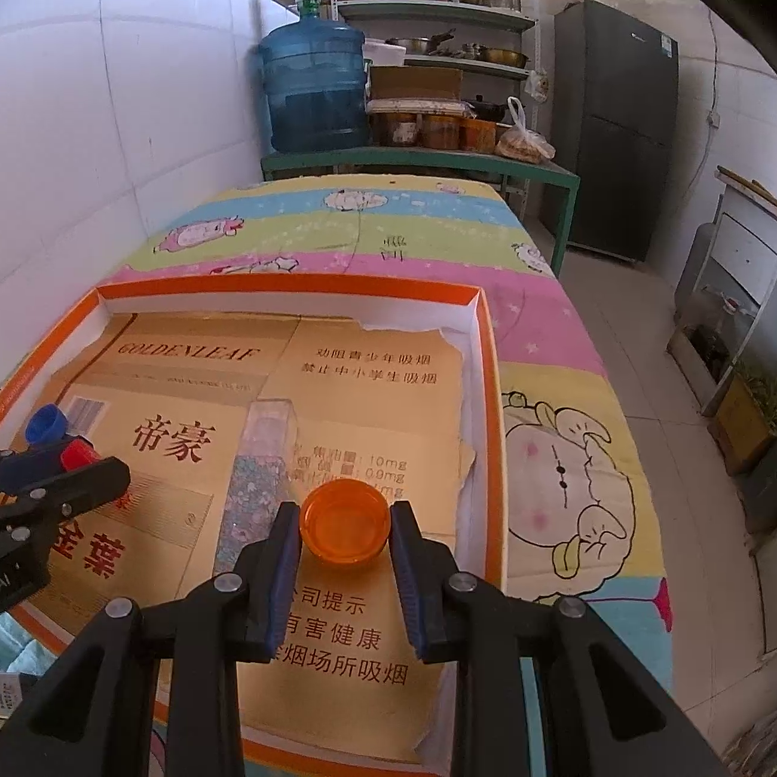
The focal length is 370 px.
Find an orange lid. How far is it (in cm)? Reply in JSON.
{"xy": [346, 529], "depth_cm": 11.9}
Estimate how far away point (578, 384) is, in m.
0.19
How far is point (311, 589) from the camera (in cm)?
12.5
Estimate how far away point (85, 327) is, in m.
0.24
